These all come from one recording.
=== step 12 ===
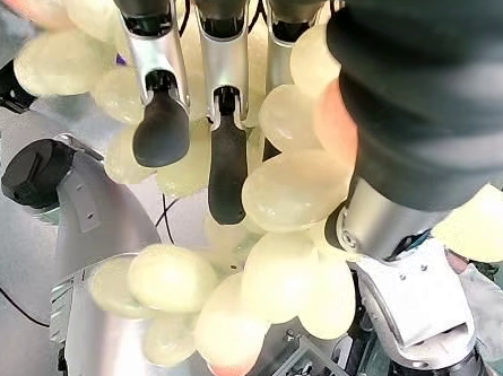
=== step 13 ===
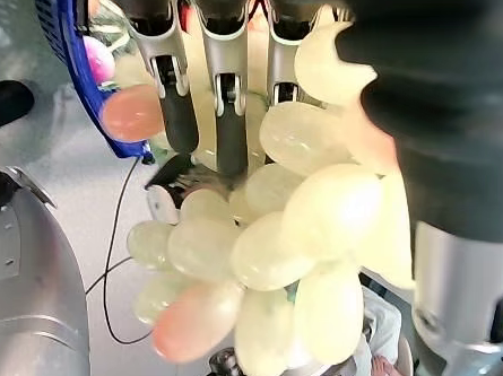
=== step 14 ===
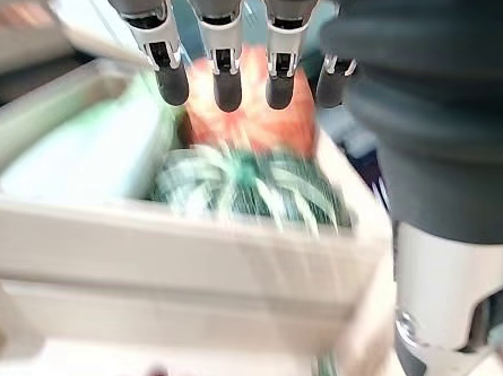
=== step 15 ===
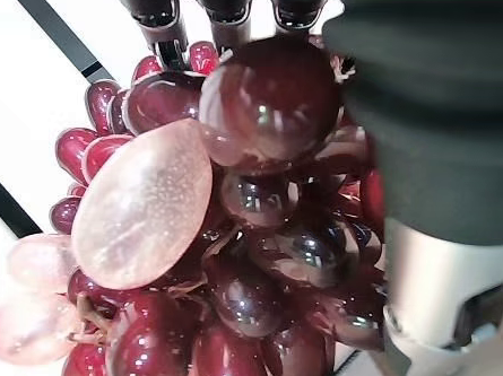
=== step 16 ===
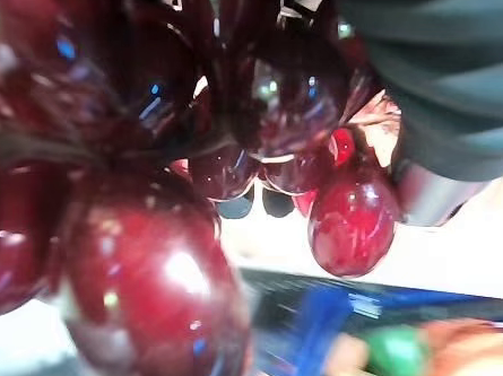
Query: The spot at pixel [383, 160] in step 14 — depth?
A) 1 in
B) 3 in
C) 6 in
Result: B) 3 in
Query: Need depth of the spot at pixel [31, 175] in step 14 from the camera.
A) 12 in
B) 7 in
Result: A) 12 in
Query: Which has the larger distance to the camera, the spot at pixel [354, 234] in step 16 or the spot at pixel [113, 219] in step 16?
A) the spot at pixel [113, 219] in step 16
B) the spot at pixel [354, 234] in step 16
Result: B) the spot at pixel [354, 234] in step 16
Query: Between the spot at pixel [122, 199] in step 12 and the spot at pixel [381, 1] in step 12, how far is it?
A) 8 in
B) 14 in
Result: B) 14 in
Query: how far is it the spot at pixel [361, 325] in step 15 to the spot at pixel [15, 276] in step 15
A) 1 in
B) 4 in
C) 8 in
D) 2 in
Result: B) 4 in
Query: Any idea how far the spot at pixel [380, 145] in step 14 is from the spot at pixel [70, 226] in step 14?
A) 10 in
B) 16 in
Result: A) 10 in
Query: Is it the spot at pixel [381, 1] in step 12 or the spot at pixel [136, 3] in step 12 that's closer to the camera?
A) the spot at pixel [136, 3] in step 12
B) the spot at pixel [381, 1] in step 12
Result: B) the spot at pixel [381, 1] in step 12
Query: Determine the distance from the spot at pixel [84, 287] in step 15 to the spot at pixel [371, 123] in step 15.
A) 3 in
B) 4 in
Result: B) 4 in
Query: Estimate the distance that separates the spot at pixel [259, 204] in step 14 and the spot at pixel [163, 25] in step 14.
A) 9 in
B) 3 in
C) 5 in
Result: A) 9 in
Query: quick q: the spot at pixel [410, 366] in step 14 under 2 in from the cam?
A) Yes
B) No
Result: B) No
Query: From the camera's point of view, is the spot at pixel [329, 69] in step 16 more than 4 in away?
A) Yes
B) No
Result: B) No
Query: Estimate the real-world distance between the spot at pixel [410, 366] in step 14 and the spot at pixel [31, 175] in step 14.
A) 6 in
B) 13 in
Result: B) 13 in
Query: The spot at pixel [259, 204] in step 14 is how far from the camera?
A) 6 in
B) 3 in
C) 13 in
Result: C) 13 in
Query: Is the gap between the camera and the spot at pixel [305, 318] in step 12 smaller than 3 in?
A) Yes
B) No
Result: B) No
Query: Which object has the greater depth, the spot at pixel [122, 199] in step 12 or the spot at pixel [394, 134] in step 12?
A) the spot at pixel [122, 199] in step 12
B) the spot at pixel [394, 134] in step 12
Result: A) the spot at pixel [122, 199] in step 12
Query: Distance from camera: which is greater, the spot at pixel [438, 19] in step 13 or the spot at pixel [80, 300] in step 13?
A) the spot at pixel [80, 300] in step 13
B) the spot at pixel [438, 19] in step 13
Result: A) the spot at pixel [80, 300] in step 13
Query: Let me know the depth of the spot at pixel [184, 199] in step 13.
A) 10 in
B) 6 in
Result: B) 6 in
